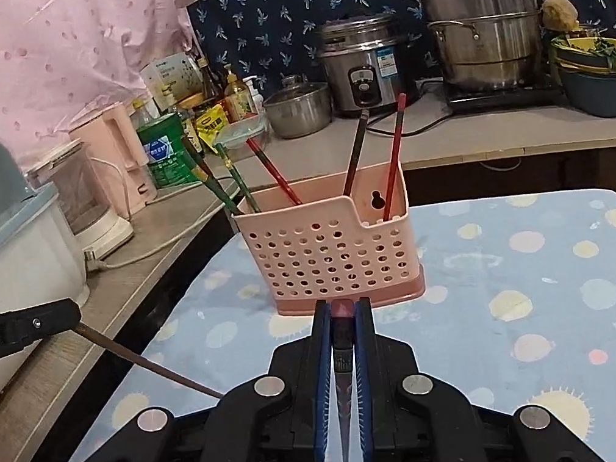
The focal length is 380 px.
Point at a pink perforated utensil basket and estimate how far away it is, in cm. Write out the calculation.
Location: (322, 248)
Endpoints: (255, 261), (411, 228)
Apparent size = √((411 − 255)² + (261 − 228)²) = 159 px
Actual size ≈ 18.1 cm
Depth = focal length × actual size ÷ apparent size = 380 × 18.1 ÷ 159 = 43.3 cm
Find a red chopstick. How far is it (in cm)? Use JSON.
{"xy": [401, 105], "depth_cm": 39.1}
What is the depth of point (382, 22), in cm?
87.4
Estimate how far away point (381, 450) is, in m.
0.063
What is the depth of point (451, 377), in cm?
31.8
